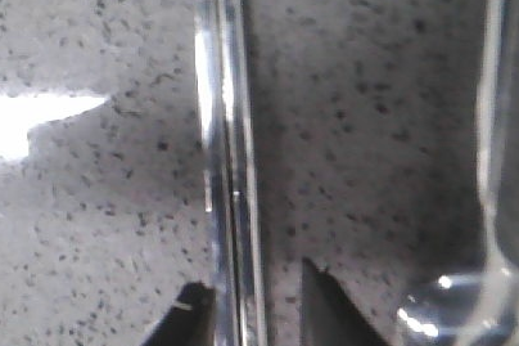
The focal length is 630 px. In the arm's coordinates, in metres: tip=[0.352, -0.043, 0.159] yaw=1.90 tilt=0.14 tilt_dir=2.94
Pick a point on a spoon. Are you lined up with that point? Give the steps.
Spoon: at (464, 320)
Spot straight below the gripper: (252, 241)
Error right in the picture ≈ 0.055 m
Error up in the picture ≈ -0.026 m
Picture right, in the arm's axes = (cos(yaw), sin(yaw)) = (cos(1.90), sin(1.90)) = (-0.323, 0.946)
Picture up, in the arm's axes = (-sin(yaw), cos(yaw)) = (-0.946, -0.323)
Move = error right × picture right + error up × picture up = 0.055 × (-0.323, 0.946) + (-0.026) × (-0.946, -0.323) = (0.007, 0.060) m
Target = tip + move = (0.352, -0.043) + (0.007, 0.060) = (0.359, 0.017) m
Length of the move = √(0.007² + 0.060²) = 0.060 m
Lined up (within 0.02 m)? 0.060 ≥ 0.02, so no
